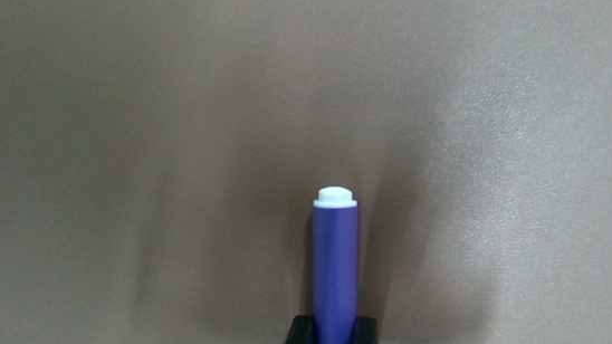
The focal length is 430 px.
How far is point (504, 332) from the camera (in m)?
0.15
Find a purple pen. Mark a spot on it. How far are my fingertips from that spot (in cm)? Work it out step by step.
Where the fingertips would meet: pixel (333, 343), depth ≈ 16.4 cm
Purple pen: pixel (336, 219), depth ≈ 13.7 cm
Forward = object depth − fingertip depth = 13.7 − 16.4 = -2.7 cm
Right of the fingertips ≈ 0.3 cm
Down from the fingertips ≈ -5.0 cm
Straight-line distance = √(forward² + right² + down²) = √((-2.7)² + 0.3² + (-5.0)²) = 5.7 cm
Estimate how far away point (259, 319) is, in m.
0.16
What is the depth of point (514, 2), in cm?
14.3
